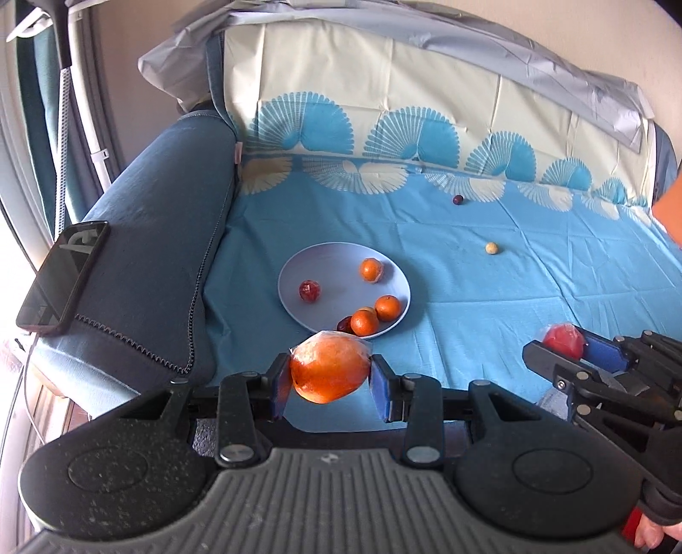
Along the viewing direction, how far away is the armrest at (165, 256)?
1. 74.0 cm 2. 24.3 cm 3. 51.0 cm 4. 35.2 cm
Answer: 4.
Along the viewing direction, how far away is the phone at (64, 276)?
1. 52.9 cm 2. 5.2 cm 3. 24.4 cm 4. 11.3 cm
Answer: 3.
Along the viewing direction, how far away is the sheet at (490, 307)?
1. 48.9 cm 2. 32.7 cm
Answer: 1.
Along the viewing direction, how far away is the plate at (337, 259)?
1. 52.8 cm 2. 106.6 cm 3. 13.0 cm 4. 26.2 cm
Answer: 1.
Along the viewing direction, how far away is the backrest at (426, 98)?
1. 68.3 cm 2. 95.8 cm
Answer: 1.
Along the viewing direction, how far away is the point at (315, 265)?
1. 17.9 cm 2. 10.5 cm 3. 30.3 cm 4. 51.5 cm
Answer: 4.
